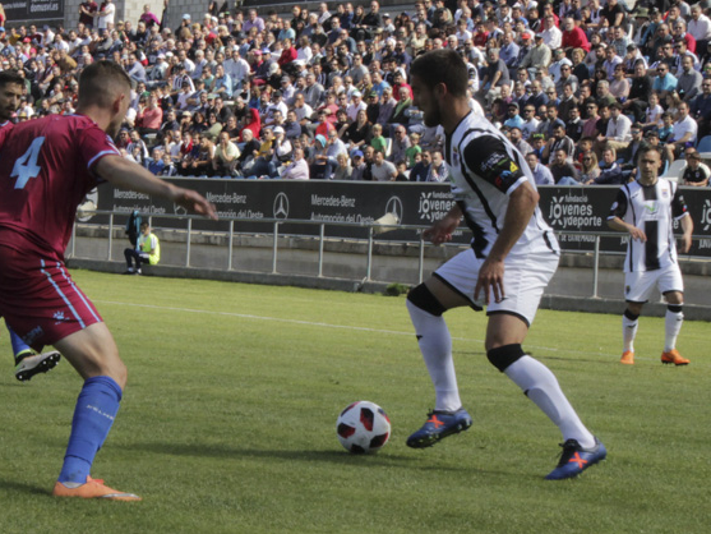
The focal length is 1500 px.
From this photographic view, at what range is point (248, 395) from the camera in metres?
10.0

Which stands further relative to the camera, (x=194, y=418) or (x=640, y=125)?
(x=640, y=125)

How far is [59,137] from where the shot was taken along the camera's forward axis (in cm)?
639

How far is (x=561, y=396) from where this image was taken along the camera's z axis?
25.0 ft

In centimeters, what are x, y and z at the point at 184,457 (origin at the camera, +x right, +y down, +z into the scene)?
(-85, 94, 741)

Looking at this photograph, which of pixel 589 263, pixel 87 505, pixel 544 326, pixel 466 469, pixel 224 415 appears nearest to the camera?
pixel 87 505

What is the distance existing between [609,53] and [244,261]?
733cm

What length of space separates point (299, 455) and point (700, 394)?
15.4 ft

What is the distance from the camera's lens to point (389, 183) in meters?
25.5

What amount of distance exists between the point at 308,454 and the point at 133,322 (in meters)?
8.36

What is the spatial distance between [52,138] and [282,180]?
20.7m

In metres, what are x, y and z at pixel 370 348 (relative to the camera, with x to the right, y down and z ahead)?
(0.14, 0.76, 14.24)

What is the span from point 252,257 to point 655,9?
8.79 metres

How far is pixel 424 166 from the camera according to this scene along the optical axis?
83.4 ft

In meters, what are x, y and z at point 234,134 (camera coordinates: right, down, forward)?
(-2.54, -2.77, 31.35)

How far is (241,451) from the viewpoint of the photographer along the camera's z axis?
7689mm

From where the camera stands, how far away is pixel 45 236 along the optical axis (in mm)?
6458

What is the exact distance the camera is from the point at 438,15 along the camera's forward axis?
32241 mm

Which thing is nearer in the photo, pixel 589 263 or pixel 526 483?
pixel 526 483

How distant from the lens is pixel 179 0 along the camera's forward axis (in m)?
43.6

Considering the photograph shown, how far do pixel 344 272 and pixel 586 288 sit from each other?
180 inches

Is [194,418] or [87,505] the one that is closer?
[87,505]

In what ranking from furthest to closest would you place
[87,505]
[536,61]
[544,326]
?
[536,61] → [544,326] → [87,505]
